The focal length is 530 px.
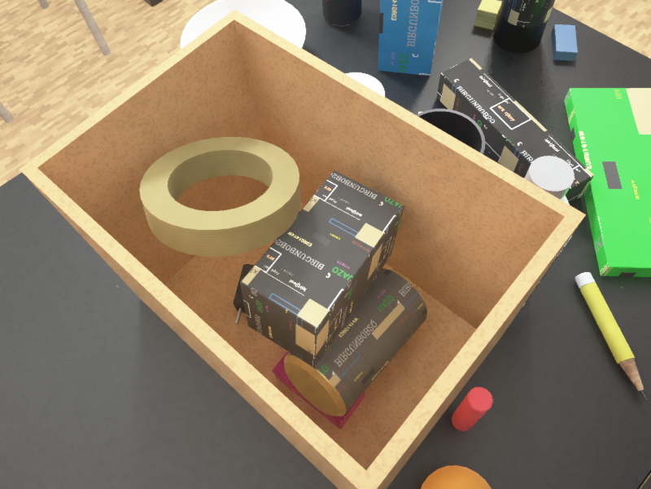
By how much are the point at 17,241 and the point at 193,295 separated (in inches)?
8.64

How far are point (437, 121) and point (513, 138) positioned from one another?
10.0 cm

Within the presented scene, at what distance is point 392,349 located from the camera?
43.9 cm

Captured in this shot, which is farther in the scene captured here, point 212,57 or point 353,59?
point 353,59

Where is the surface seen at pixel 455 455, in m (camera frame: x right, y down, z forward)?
(0.112, 0.181, 0.457)

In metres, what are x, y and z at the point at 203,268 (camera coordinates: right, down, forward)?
(-0.127, 0.025, 0.556)

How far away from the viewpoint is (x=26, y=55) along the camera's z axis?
180.6cm

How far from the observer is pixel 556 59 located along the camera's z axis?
67.1 cm

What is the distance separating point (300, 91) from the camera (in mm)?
421

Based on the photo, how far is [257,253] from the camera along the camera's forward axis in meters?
0.561

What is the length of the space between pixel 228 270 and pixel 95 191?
179 millimetres

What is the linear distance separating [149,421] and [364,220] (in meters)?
0.278

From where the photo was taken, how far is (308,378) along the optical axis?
1.363 feet

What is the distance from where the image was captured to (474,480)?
0.402 metres

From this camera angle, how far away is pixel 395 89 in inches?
26.13

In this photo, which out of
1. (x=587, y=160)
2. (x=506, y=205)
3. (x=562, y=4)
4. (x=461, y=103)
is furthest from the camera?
(x=562, y=4)

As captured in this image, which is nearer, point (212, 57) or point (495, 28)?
point (212, 57)
